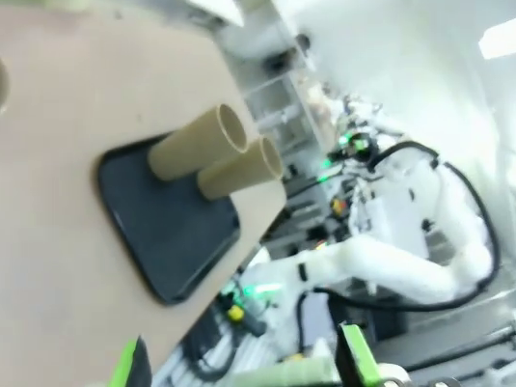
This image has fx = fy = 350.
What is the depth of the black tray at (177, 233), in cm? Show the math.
Physical size: about 26.3 cm
Edges: (131, 144), (207, 272)
Size in pixels = sqrt((207 - 131)^2 + (272 - 144)^2) = 149 px
Distance from the camera = focal length * physical size / size in pixels = 350 * 26.3 / 149 = 61.8 cm
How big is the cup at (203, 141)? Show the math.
Physical size: about 17.1 cm
Edges: (151, 168), (240, 123)
Size in pixels = sqrt((240 - 151)^2 + (168 - 123)^2) = 100 px
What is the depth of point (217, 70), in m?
1.013
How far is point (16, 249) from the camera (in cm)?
35.5
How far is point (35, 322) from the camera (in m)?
0.345
